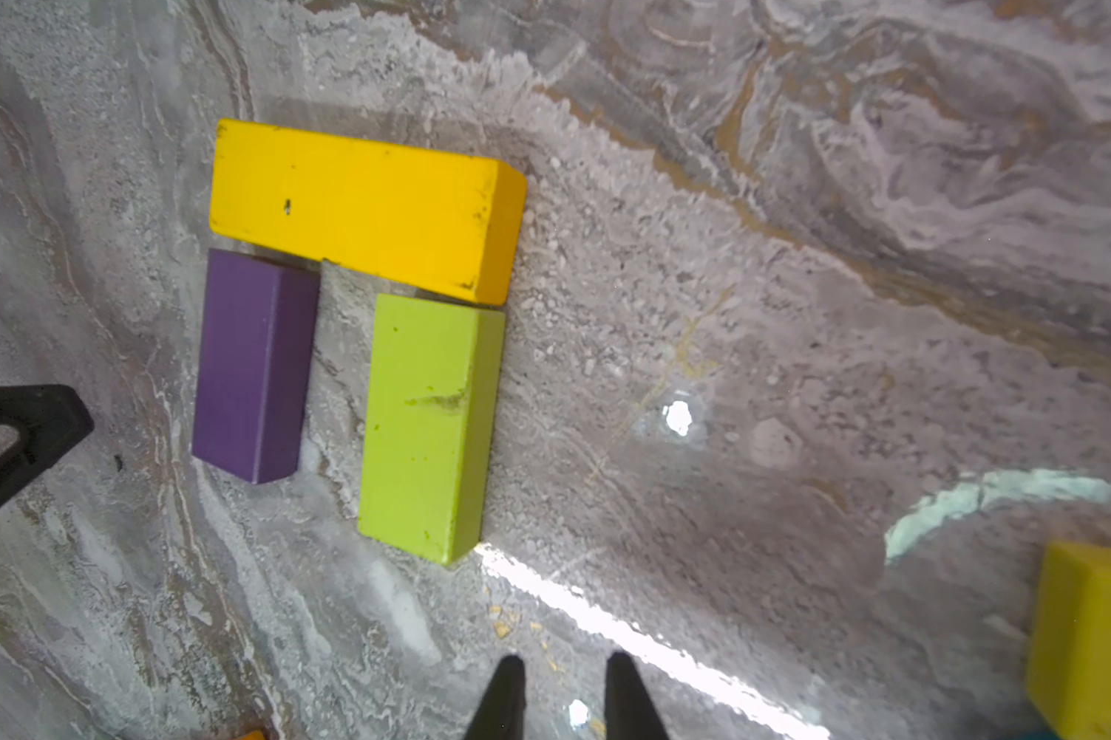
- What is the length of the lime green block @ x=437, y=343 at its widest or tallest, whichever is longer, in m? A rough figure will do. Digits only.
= 0.06
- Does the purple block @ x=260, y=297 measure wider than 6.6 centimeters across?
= no
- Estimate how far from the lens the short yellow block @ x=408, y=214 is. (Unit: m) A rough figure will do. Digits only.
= 0.12
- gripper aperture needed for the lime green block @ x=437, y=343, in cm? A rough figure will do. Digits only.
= 3
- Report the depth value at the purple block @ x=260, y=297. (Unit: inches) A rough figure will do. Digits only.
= 5
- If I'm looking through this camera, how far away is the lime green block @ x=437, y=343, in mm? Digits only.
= 119
